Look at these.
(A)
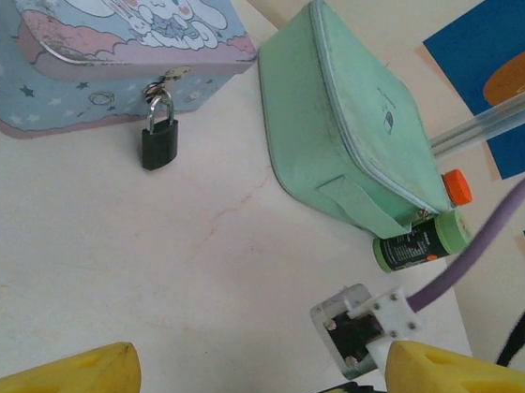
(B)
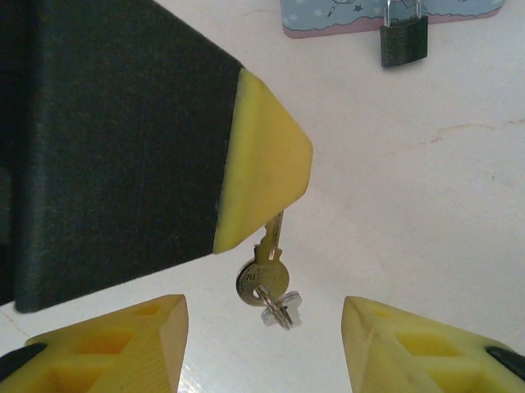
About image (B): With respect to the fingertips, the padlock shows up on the right side of the frame.
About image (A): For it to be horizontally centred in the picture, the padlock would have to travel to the right.
